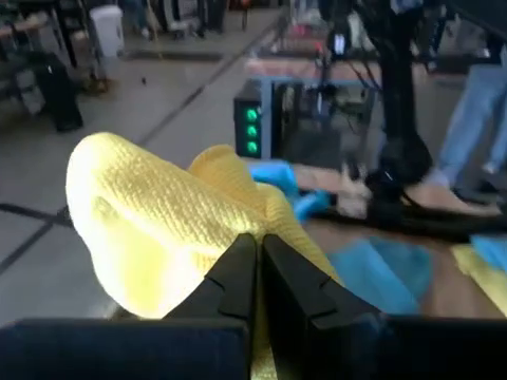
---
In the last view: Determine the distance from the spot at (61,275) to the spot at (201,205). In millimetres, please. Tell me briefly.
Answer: 1905 mm
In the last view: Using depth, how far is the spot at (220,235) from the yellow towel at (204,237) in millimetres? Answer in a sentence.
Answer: They're about 5 mm apart.
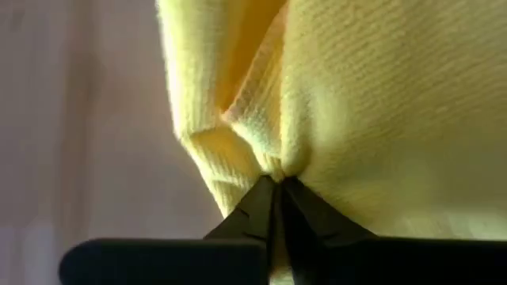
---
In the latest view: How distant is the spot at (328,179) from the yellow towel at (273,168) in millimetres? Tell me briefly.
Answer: Somewhere around 23 mm.
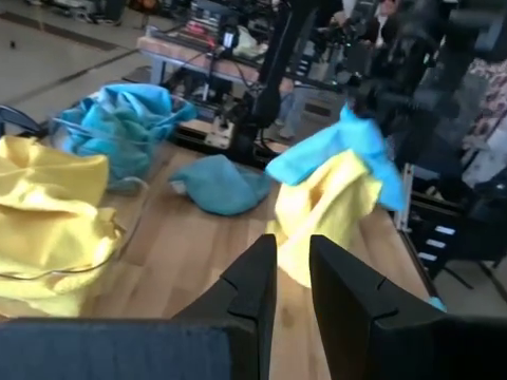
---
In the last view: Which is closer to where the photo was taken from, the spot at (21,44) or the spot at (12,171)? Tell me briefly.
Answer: Should be the spot at (12,171).
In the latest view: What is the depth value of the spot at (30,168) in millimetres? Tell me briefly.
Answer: 364 mm from the camera.
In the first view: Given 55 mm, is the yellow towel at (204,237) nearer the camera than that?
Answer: no
